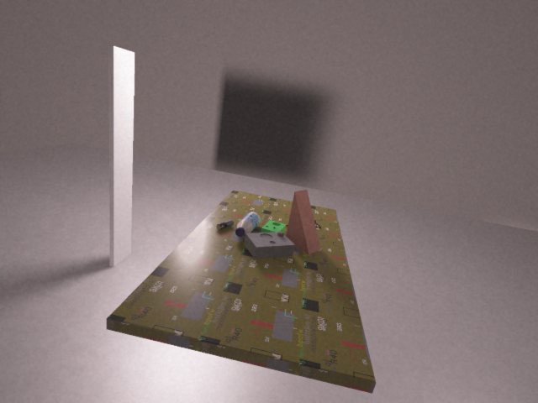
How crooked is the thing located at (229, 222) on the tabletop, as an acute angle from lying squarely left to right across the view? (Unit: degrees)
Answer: 57
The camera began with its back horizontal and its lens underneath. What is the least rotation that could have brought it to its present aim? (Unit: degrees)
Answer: 72
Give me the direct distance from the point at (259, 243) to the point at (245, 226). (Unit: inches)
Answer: 4.8
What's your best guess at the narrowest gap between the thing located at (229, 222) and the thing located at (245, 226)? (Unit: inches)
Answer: 1.3
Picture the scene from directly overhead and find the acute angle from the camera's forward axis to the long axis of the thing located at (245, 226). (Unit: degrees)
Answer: 13
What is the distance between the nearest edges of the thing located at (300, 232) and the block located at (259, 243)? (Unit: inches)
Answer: 0.9
